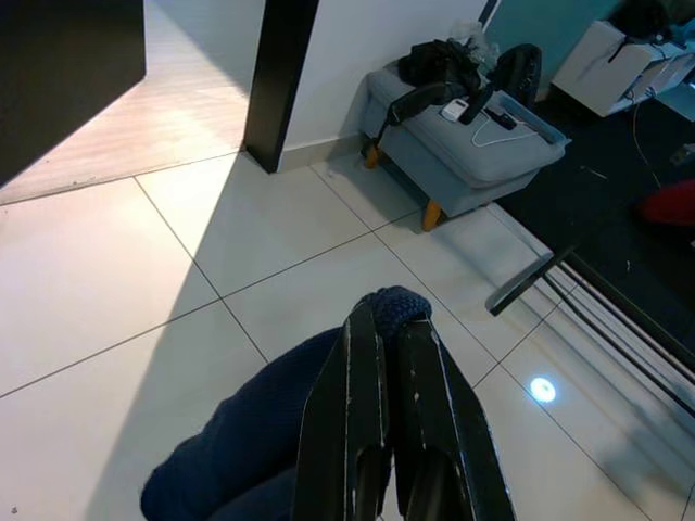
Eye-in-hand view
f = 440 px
| depth reading for the spot at pixel (x=508, y=99) | 144 cm |
| foreground pick, the spot at pixel (x=67, y=175) vs the spot at pixel (x=401, y=321) | the spot at pixel (x=401, y=321) |
| viewer distance to the spot at pixel (x=252, y=169) | 131 cm |
